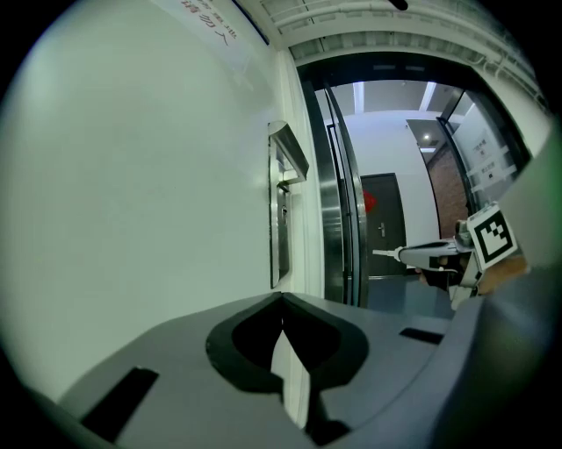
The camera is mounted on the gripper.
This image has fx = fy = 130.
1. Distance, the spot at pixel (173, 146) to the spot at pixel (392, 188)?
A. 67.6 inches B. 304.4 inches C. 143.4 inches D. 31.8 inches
C
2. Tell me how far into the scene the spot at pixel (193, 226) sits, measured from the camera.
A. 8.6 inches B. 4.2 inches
B
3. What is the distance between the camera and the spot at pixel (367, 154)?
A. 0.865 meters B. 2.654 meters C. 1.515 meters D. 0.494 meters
B
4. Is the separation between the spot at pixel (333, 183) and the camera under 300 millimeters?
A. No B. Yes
A
